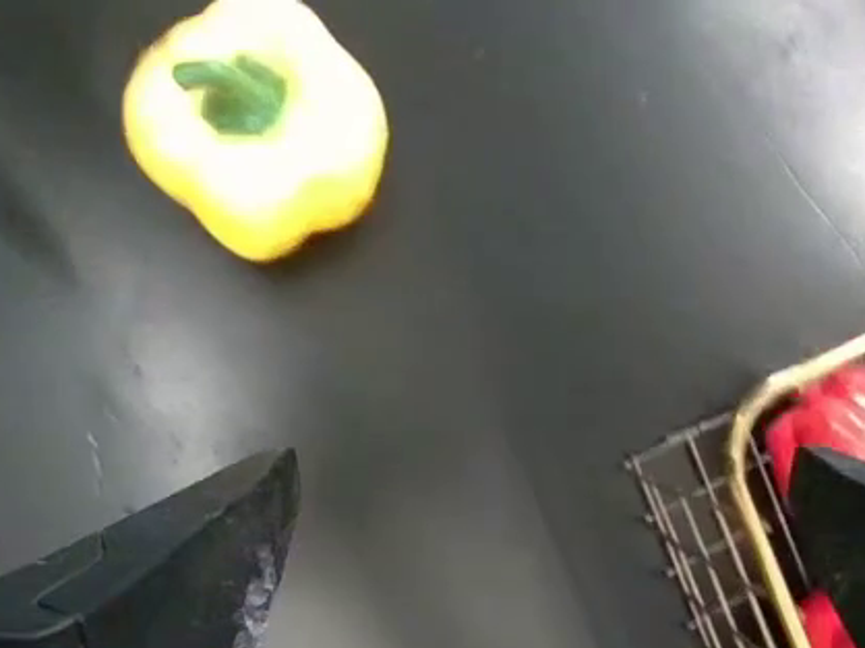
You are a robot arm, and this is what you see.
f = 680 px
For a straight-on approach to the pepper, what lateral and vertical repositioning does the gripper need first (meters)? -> Left: 0.086 m, then up: 0.054 m.
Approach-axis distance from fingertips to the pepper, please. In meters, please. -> 0.125 m.
